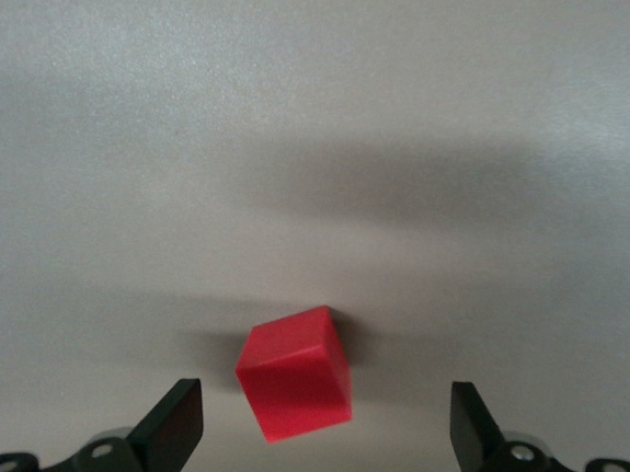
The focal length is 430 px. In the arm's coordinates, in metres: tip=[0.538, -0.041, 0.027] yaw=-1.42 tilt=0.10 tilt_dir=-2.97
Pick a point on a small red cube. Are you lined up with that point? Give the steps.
Small red cube: pixel (294, 376)
Where the gripper would land: (327, 408)
Gap right in the image ≈ -0.011 m
Gap up in the image ≈ 0.018 m
Image right, in the arm's axes = (cos(yaw), sin(yaw)) = (cos(-1.42), sin(-1.42)) = (0.150, -0.989)
Image up, in the arm's axes = (-sin(yaw), cos(yaw)) = (0.989, 0.150)
Move = gap right · image right + gap up · image up = -0.011 · (0.150, -0.989) + 0.018 · (0.989, 0.150) = (0.016, 0.014) m
New position = tip + move = (0.538, -0.041) + (0.016, 0.014) = (0.554, -0.027) m
Distance to move = √(0.016² + 0.014²) = 0.021 m
Lined up (within 0.02 m)? 0.021 ≥ 0.02, so no
